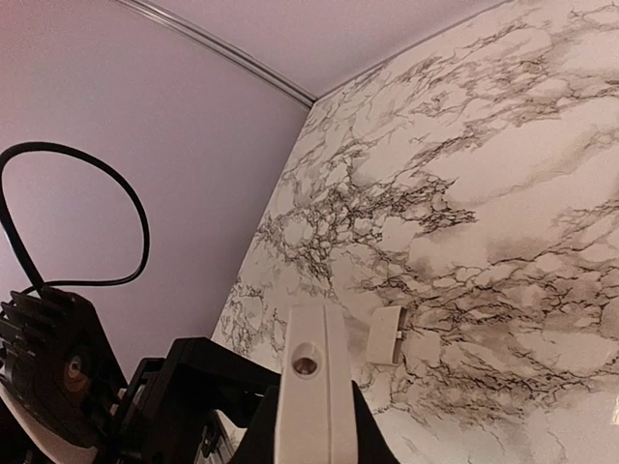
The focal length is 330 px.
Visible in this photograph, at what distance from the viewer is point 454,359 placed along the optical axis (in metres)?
0.225

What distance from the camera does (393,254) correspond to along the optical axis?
0.338m

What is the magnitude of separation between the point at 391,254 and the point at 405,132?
173 mm

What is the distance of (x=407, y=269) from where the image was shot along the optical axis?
312 millimetres

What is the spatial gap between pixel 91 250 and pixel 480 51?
0.802 m

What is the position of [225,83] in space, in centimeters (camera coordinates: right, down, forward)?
(-19.3, -37.1, 77.6)

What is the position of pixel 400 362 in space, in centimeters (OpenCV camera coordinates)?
(8.6, 11.6, 26.6)

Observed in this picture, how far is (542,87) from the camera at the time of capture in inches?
9.41

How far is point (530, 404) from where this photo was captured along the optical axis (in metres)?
0.157

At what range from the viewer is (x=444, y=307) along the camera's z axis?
25.5 cm

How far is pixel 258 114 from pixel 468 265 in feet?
2.288

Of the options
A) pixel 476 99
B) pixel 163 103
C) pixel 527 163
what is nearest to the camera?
pixel 527 163

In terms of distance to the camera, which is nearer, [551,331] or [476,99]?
[551,331]

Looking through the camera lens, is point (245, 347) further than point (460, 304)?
Yes

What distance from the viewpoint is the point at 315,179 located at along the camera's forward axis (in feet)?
1.939

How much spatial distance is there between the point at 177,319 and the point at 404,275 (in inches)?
23.37

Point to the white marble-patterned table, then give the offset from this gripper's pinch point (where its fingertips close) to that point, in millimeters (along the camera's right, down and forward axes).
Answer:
(502,193), offset (169, -82, 154)

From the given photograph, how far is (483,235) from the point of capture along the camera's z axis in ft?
0.823
